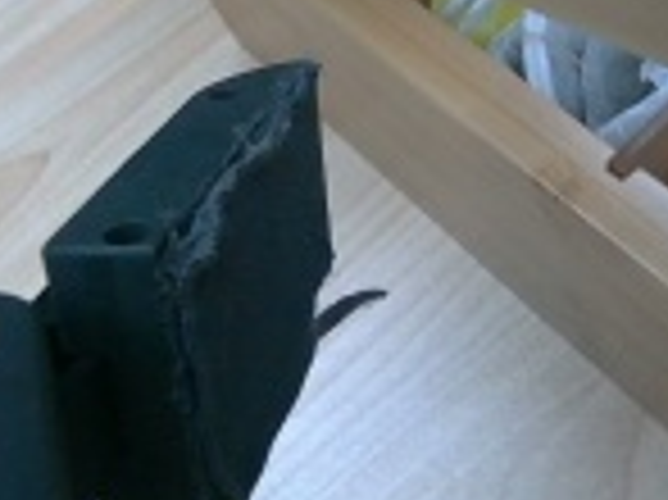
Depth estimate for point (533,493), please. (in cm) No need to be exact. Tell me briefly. 20 cm from the camera.
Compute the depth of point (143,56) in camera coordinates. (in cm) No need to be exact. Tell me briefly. 30 cm from the camera.
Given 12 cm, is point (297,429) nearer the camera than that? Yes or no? no
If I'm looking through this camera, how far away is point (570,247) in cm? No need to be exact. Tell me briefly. Looks like 16 cm.
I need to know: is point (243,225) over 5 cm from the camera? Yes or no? yes
